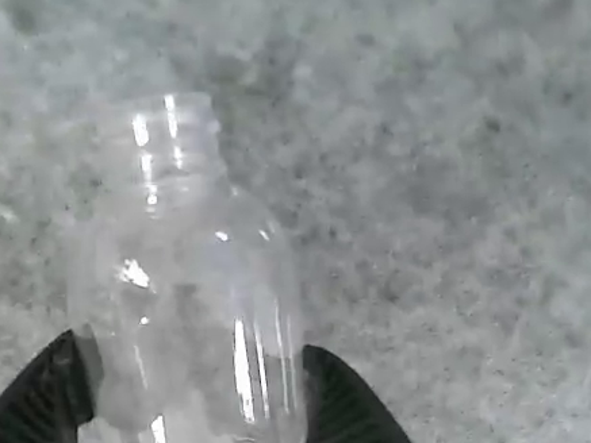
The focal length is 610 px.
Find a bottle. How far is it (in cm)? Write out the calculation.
Location: (185, 316)
Endpoints: (80, 347), (300, 334)
Apparent size = sqrt((300 - 80)**2 + (347 - 334)**2) = 220 px
Real size ~ 4.7 cm
Distance = focal length * real size / apparent size = 610 * 4.7 / 220 = 13.0 cm
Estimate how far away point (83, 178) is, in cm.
12.2
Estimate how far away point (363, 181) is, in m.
0.123
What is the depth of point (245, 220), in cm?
12.2
